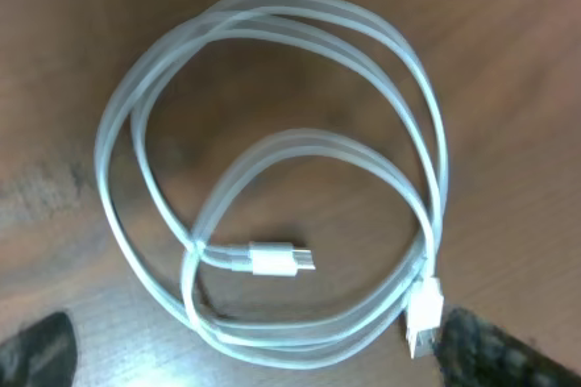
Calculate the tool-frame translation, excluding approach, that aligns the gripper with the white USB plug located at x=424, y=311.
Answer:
right by 2.8 in and down by 1.7 in
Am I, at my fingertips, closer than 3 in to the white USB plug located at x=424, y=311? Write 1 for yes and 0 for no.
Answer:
0
